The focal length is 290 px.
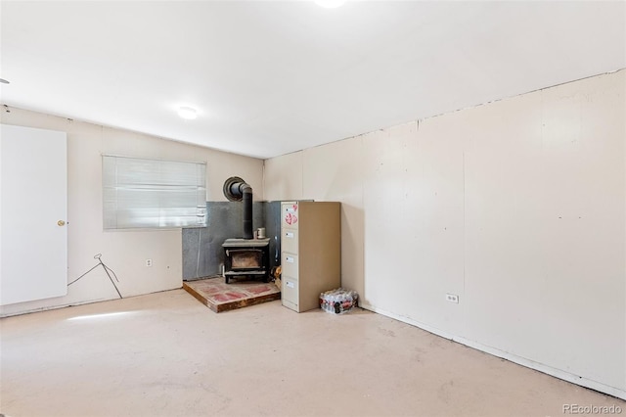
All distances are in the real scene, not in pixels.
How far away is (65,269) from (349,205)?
12.5 feet

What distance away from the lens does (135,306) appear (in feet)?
12.8

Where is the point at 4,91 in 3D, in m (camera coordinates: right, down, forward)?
(-3.26, -1.23, 3.09)

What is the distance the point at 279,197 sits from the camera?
5.28 metres

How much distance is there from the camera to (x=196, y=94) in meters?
2.79

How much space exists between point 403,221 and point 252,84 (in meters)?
2.07

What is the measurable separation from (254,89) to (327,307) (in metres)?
2.61

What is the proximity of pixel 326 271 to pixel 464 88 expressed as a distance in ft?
8.49

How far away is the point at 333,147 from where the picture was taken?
412 cm

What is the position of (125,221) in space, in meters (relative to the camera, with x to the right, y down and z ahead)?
(-2.77, 0.20, 4.32)

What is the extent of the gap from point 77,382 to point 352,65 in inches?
122

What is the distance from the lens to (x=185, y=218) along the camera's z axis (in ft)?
15.7

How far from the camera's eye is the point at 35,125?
374cm

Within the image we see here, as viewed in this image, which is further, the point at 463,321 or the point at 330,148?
the point at 330,148

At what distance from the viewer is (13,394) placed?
204cm

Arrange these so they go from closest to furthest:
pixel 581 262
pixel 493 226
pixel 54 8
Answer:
1. pixel 54 8
2. pixel 581 262
3. pixel 493 226

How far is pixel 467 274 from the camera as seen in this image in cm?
270

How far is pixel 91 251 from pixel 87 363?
2175 mm

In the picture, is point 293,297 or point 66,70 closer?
point 66,70

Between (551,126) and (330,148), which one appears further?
(330,148)

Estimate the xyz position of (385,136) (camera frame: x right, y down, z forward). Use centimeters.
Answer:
(85, -84, 341)

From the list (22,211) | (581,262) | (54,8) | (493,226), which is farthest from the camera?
(22,211)

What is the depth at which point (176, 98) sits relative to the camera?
9.59 feet
